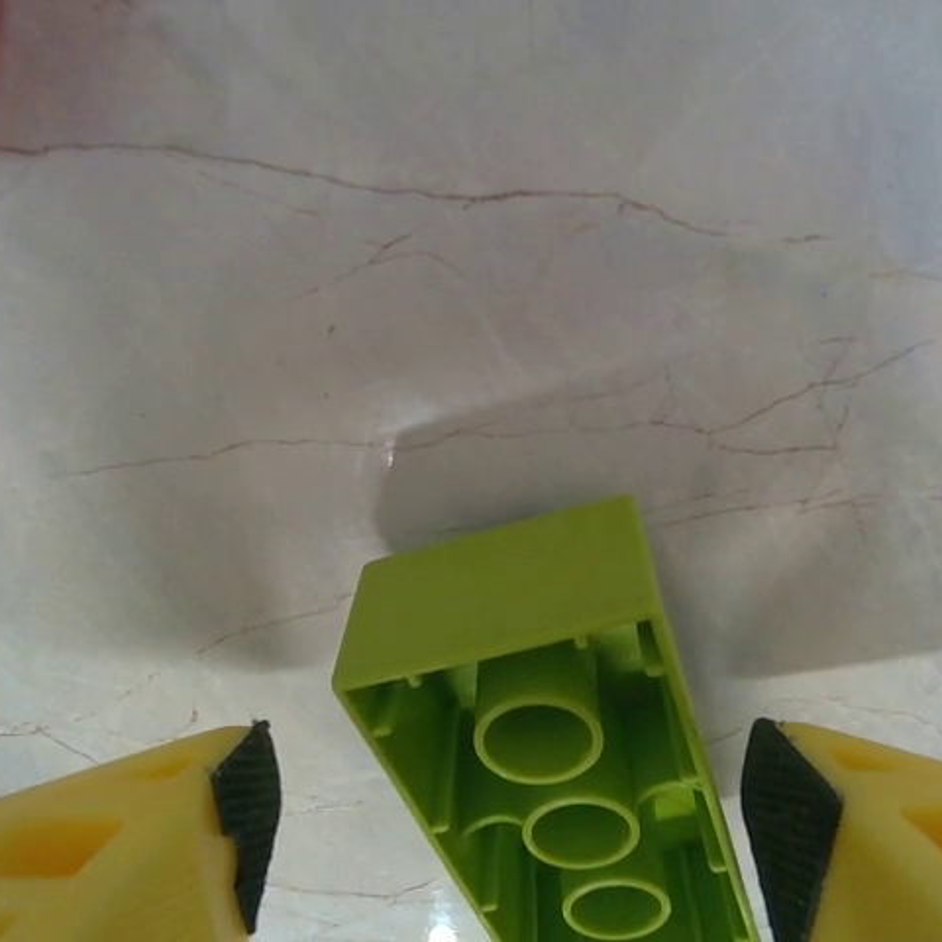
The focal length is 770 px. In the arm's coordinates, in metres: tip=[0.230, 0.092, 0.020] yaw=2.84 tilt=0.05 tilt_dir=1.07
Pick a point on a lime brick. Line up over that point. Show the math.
Lime brick: pixel (507, 589)
Going straight down, the gripper lands at: (509, 764)
Offset right in the image: about 0.000 m
Offset up in the image: about 0.027 m
Image right, in the arm's axes = (cos(yaw), sin(yaw)) = (cos(2.84), sin(2.84)) = (-0.955, 0.297)
Image up, in the arm's axes = (-sin(yaw), cos(yaw)) = (-0.297, -0.955)
Move = offset right * image right + offset up * image up = 0.000 * (-0.955, 0.297) + 0.027 * (-0.297, -0.955) = (-0.008, -0.026) m
Goal = tip + move = (0.230, 0.092) + (-0.008, -0.026) = (0.222, 0.066) m
Length of the move = sqrt((-0.008)^2 + (-0.026)^2) = 0.027 m
Lined up before moving (within 0.02 m)? 0.027 >= 0.02, so no
